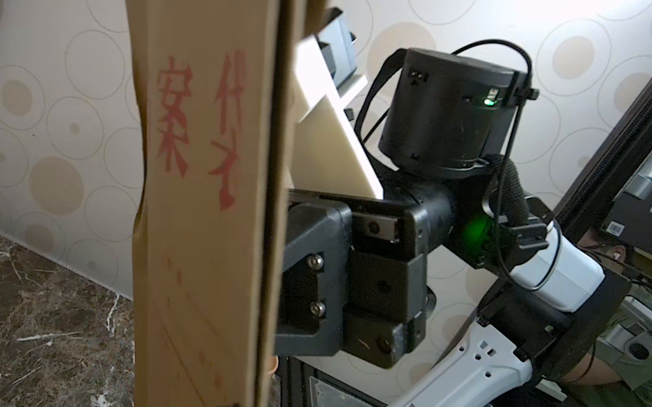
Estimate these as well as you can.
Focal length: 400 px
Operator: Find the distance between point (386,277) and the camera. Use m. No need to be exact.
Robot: 0.19 m
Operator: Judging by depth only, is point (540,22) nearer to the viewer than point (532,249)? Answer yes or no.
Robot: no
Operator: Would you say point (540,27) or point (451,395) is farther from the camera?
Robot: point (540,27)
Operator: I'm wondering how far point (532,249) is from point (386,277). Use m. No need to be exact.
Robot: 0.15 m
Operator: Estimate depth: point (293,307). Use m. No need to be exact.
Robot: 0.19 m
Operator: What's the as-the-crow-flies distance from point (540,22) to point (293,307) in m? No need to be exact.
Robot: 0.66 m
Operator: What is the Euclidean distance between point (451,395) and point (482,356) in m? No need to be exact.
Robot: 0.05 m
